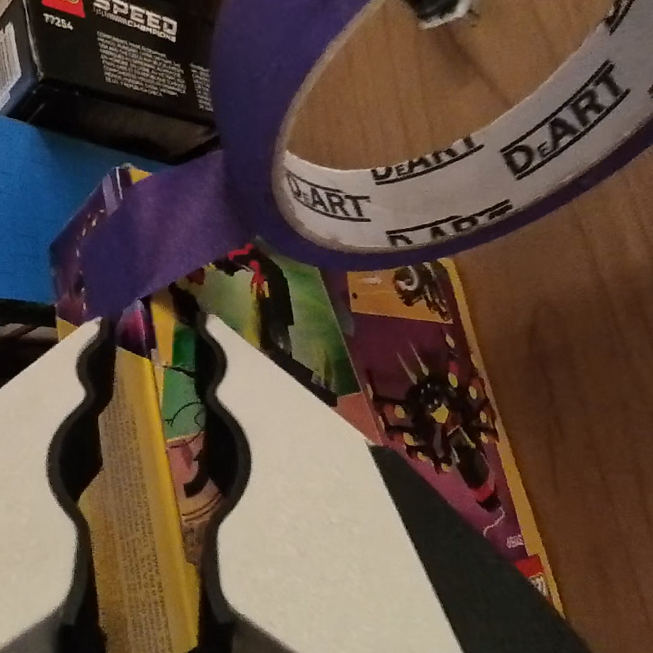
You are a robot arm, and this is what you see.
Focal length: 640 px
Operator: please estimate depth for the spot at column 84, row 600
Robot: 6.6 cm
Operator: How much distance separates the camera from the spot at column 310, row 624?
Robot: 6.9 cm
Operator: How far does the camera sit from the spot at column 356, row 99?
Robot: 31.8 cm
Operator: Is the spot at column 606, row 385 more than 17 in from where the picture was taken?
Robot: nope
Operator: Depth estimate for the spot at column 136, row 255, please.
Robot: 14.9 cm
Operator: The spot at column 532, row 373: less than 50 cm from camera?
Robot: yep
